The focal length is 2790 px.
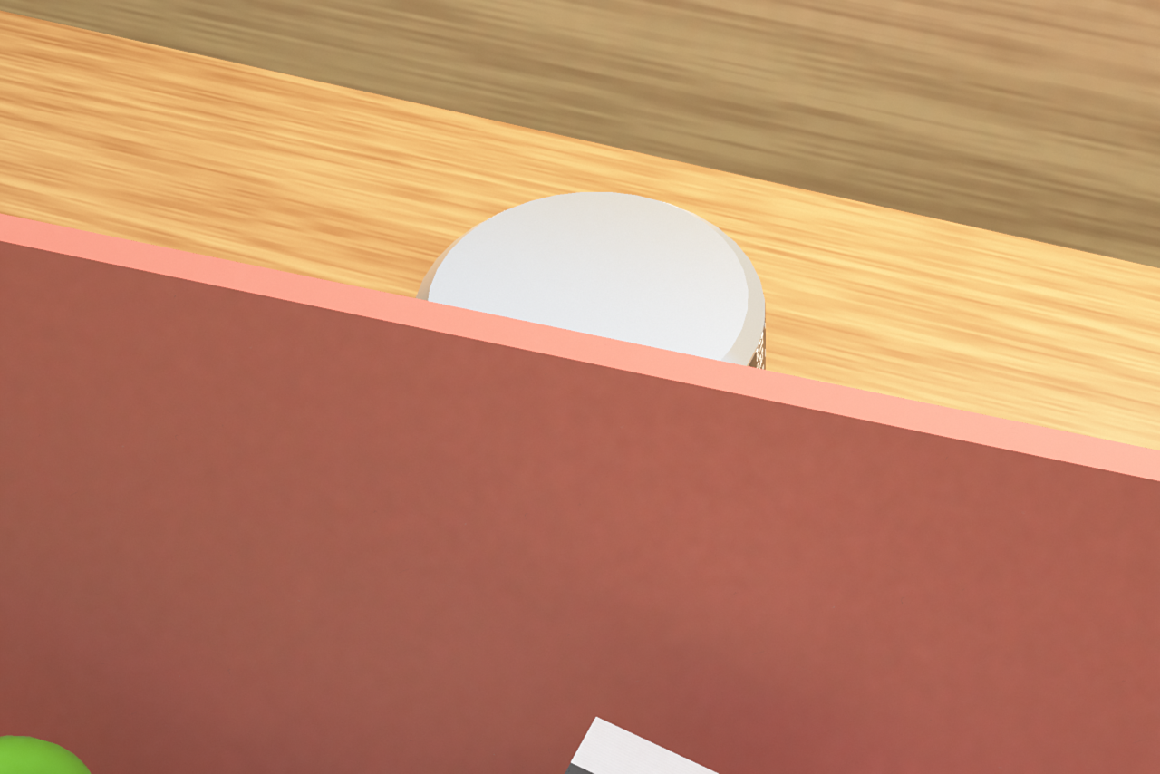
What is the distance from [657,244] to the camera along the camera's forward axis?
68.1 centimetres

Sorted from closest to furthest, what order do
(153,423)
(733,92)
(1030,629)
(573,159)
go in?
1. (1030,629)
2. (153,423)
3. (573,159)
4. (733,92)

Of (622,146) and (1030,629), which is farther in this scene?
(622,146)

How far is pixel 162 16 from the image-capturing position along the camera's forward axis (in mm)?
932

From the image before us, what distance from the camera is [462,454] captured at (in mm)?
415

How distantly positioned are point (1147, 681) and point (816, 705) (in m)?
0.054

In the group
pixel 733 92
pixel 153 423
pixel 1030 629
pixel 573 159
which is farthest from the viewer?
pixel 733 92

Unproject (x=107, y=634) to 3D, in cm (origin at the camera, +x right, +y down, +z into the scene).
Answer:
(-8.1, 4.3, 48.2)

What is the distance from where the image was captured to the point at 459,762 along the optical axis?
473 millimetres

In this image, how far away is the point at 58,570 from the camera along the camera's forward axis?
0.473 meters

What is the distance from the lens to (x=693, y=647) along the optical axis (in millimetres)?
429

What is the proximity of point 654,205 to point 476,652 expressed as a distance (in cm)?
26.0

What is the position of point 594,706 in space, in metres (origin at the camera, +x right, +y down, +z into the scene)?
(0.002, 0.051, 0.449)

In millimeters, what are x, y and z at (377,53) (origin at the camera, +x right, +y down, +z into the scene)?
(-66, -108, 905)

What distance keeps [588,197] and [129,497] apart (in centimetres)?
26.3

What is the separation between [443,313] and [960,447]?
77 mm

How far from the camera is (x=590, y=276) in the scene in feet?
2.211

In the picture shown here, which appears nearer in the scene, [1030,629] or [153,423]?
[1030,629]

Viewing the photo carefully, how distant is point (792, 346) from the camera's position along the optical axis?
0.703 meters

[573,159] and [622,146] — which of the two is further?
[622,146]

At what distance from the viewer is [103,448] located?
1.456 ft

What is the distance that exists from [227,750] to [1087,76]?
401 millimetres
